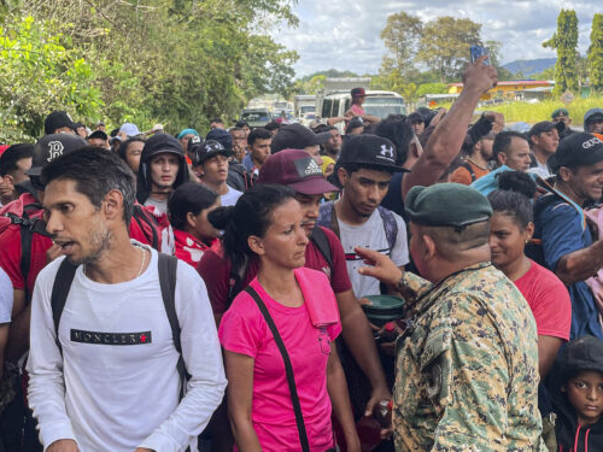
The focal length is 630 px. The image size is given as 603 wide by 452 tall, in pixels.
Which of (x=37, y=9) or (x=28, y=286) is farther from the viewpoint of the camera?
(x=37, y=9)

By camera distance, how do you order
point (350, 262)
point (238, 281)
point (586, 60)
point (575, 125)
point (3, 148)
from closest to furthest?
point (238, 281), point (350, 262), point (3, 148), point (575, 125), point (586, 60)

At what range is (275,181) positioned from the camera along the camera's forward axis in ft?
11.3

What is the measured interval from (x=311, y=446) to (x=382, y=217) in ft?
4.95

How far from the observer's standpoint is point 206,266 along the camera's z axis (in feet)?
9.79

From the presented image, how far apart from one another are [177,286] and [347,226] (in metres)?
1.42

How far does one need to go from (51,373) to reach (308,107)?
5514 centimetres

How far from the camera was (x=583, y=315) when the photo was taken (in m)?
3.45

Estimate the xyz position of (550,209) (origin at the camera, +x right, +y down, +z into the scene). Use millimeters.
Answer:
(1386, -94, 3472)

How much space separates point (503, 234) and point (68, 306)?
193cm

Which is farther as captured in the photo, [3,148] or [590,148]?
[3,148]

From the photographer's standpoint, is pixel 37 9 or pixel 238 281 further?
pixel 37 9

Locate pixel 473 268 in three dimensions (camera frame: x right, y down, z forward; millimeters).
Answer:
(590, 145, 2150)

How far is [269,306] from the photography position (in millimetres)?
2646

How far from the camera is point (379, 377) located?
3.01 m

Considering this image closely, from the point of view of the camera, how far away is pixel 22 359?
3031 millimetres

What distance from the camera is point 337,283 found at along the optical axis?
3.09 m

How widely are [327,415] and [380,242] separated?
3.93 ft

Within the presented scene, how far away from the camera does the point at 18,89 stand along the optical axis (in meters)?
10.1

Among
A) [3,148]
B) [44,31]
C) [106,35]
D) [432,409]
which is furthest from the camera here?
[106,35]

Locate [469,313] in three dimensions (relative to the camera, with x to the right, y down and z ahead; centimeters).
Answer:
(53, 28, 196)

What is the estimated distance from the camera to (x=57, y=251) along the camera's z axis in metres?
2.85

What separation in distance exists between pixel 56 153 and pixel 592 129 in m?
7.58
